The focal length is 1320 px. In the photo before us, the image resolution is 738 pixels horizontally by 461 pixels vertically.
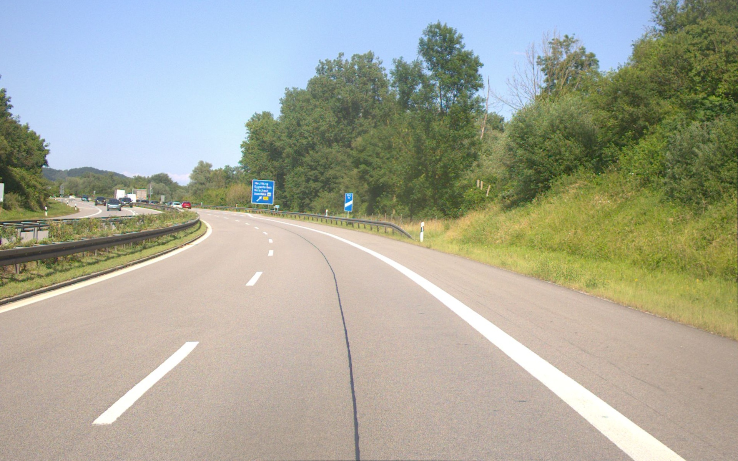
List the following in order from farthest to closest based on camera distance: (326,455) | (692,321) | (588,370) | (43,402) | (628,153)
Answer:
(628,153)
(692,321)
(588,370)
(43,402)
(326,455)

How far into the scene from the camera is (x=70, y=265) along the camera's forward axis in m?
29.7

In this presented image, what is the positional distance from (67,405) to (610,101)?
48.4 meters

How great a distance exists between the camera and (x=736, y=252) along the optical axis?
2914cm

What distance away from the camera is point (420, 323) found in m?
17.5

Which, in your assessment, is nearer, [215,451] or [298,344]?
[215,451]

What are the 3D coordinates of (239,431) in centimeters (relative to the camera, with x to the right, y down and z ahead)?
(-88, 141, 909)

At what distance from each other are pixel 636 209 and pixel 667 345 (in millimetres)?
30553

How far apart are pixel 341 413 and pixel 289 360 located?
352 centimetres

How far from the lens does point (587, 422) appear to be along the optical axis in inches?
371

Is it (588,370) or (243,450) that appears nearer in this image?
(243,450)

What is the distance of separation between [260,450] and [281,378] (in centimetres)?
355

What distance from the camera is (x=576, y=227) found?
166 feet

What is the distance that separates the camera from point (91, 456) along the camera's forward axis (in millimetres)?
8203

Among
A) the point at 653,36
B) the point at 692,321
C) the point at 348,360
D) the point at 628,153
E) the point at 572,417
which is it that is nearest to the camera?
the point at 572,417

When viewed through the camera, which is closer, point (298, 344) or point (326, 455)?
point (326, 455)

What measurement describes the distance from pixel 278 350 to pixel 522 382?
11.6 feet

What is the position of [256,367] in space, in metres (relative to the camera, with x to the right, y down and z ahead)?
(-1.06, 1.36, 12.75)

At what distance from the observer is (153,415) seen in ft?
32.2

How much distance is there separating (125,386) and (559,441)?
4.38 meters

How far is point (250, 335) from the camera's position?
15.9 metres

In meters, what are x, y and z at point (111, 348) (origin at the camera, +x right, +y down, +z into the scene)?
(-2.83, 1.35, 14.61)

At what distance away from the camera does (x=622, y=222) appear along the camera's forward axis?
44163mm
